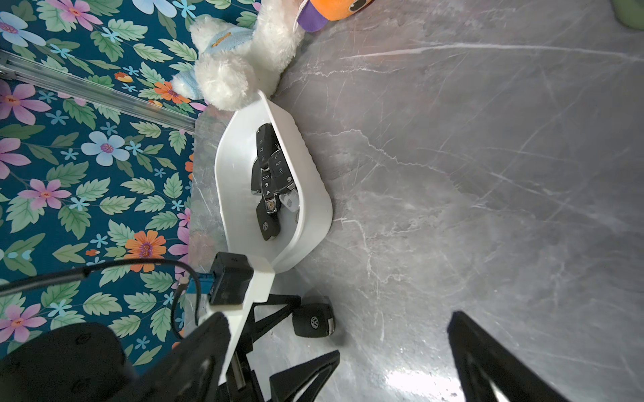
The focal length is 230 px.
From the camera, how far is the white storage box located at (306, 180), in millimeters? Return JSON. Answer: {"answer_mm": 253}
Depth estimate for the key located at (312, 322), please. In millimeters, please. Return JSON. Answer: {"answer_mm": 266}
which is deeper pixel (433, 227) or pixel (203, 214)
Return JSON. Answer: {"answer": "pixel (203, 214)"}
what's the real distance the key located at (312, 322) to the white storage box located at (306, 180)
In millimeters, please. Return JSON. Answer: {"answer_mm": 156}
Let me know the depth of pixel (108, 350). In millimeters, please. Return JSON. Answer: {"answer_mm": 130}
